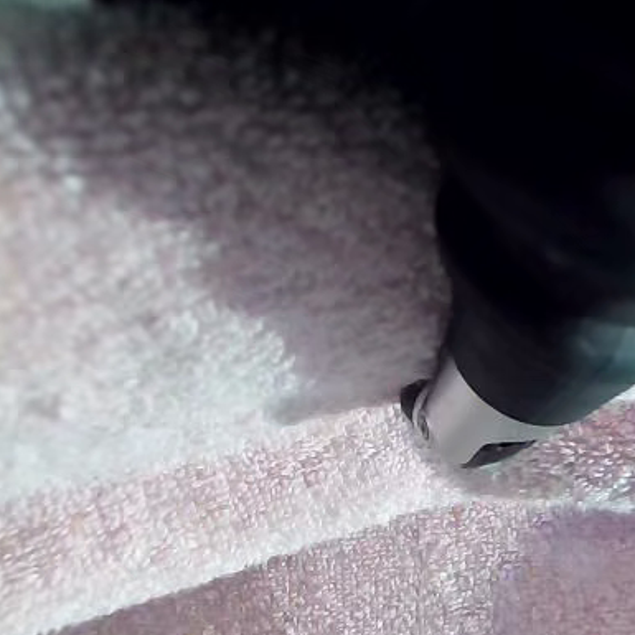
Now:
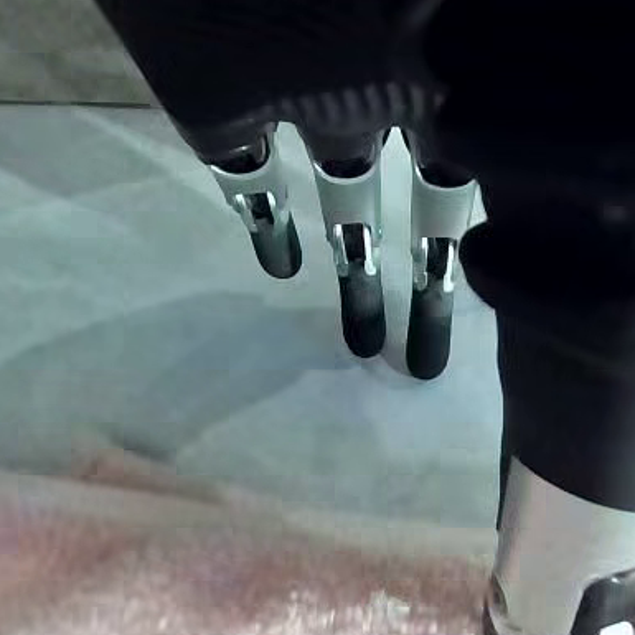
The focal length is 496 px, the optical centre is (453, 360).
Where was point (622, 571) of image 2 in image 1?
moved
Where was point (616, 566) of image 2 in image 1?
moved
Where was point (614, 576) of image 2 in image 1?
moved
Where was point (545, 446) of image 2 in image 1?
on the gripper
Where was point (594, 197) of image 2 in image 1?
on the gripper
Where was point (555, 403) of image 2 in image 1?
on the gripper
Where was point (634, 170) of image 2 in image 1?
on the gripper
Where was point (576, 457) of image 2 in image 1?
on the gripper
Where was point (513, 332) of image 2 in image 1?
on the gripper
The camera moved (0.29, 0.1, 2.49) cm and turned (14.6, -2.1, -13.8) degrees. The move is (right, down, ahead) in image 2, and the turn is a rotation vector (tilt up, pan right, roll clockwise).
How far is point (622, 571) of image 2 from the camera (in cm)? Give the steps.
In image 1: it moved, so can't triangulate
Depth by eye ≈ 6.8 cm
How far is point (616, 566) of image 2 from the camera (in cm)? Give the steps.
In image 1: it moved, so can't triangulate
Depth by eye ≈ 6.8 cm
